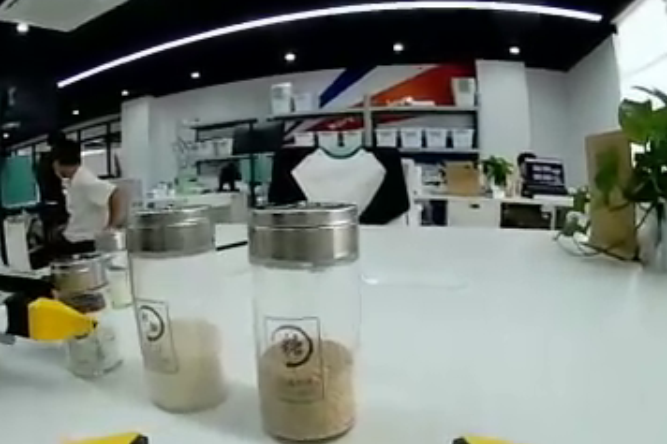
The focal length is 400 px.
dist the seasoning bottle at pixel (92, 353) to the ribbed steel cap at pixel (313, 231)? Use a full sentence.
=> As the crow flies, the seasoning bottle at pixel (92, 353) to the ribbed steel cap at pixel (313, 231) is 19.5 centimeters.
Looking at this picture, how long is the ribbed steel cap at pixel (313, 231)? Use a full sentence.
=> Judging from the image, the ribbed steel cap at pixel (313, 231) is about 5.0 centimeters long.
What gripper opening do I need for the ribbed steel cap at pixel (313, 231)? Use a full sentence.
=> The real width of the ribbed steel cap at pixel (313, 231) is roughly 2.5 centimeters.
